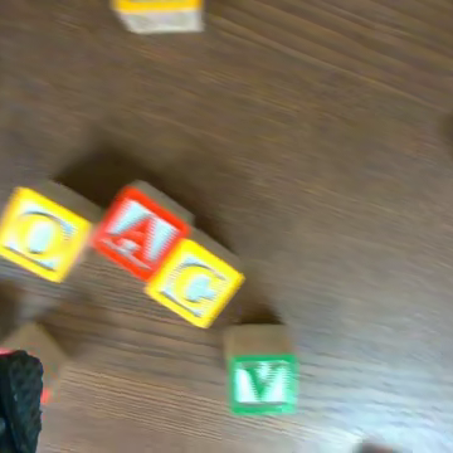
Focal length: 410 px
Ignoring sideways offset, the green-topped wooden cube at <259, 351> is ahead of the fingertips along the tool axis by 2.8 inches.
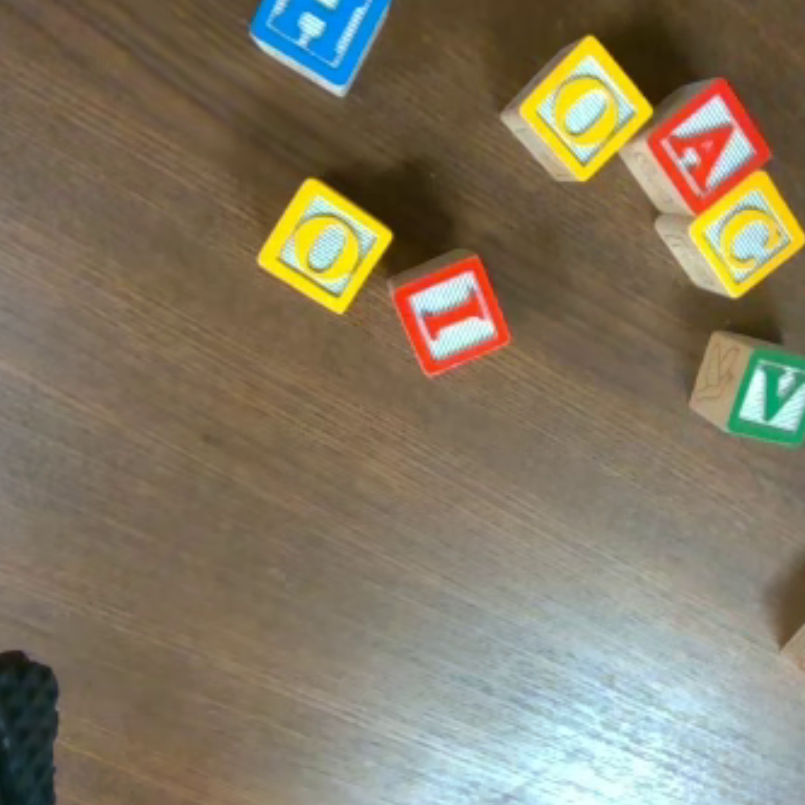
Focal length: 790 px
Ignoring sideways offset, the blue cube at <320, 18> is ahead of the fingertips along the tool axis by 6.8 inches.
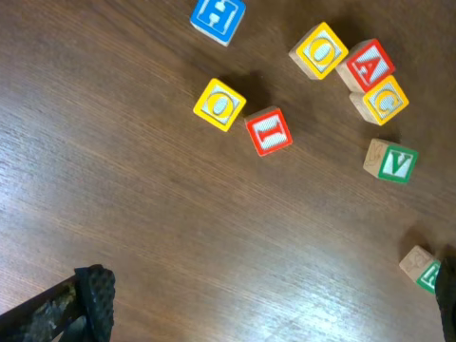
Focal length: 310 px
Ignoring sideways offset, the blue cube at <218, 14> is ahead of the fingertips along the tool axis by 6.8 inches.
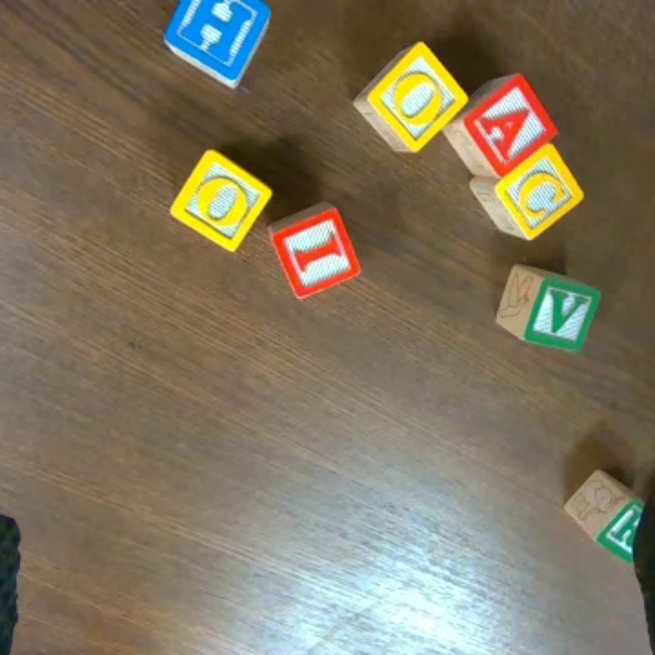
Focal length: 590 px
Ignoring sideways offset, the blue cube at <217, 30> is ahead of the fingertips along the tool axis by 6.8 inches.
